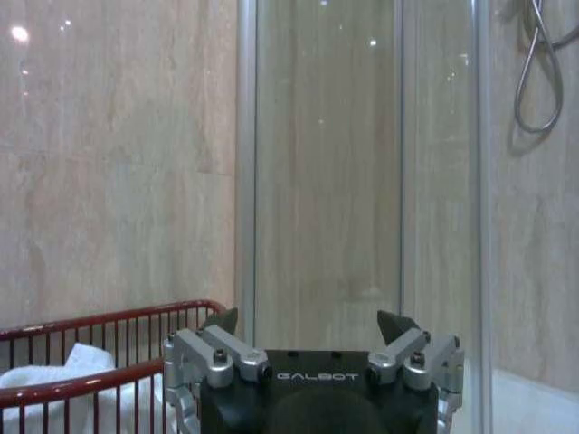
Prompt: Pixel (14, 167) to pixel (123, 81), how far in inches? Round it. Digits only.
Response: 8

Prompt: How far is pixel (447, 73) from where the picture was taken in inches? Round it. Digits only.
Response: 16

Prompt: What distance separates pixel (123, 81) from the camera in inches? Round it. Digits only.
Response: 22

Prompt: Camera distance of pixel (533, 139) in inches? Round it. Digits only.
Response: 38

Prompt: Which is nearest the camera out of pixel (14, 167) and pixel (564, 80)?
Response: pixel (14, 167)

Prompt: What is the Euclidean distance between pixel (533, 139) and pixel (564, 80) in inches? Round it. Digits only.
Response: 6

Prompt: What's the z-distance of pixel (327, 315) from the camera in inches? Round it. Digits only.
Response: 20

